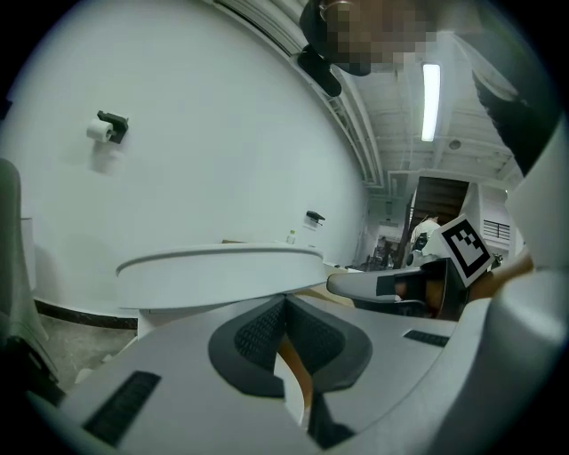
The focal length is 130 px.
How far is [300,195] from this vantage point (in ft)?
4.336

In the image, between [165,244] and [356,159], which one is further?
[356,159]

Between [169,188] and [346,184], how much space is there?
239.8cm

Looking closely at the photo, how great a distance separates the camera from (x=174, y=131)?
512 millimetres

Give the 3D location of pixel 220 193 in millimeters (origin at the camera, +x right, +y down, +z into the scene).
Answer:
(-379, -216, 772)

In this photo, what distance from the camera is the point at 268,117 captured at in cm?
89.2

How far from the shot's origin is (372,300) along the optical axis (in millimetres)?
113

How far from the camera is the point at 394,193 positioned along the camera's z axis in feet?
9.952

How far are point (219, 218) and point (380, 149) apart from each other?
10.061ft

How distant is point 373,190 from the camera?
3408 mm

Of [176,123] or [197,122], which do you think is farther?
[197,122]

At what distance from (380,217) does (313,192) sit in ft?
11.372

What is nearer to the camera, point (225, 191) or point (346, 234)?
point (225, 191)

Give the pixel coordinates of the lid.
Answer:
(223, 267)

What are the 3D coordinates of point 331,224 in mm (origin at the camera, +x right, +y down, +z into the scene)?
(733, -59, 1926)

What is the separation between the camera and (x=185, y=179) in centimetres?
61.6

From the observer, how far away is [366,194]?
3.393 meters

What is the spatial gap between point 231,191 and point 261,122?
23.63 inches
